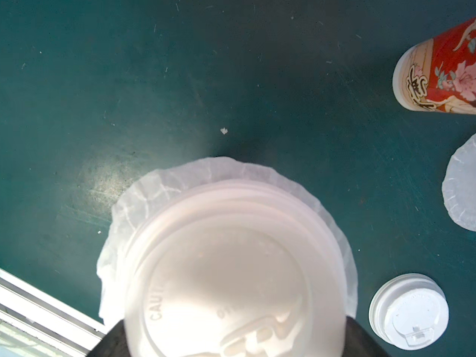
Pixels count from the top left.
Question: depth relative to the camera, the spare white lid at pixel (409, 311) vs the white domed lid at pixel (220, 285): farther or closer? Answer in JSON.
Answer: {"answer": "farther"}

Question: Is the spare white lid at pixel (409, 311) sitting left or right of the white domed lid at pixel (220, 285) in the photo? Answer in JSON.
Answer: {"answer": "right"}

